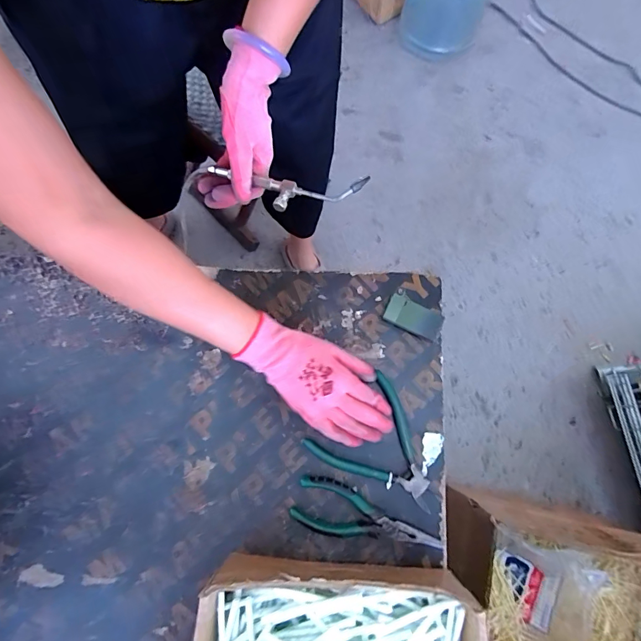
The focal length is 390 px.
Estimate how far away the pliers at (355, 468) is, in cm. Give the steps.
Edges: (376, 371), (428, 513)
True size across the line of sight ≈ 16.7 cm
Apparent size = √((428 - 376)² + (513 - 371)²) = 151 px
Depth = focal length · true size / apparent size = 390 · 16.7 / 151 = 43.1 cm
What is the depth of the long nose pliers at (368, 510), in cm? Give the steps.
Edges: (302, 486), (430, 534)
True size across the line of sight ≈ 14.4 cm
Apparent size = √((430 - 302)² + (534 - 486)²) = 137 px
Depth = focal length · true size / apparent size = 390 · 14.4 / 137 = 41.0 cm
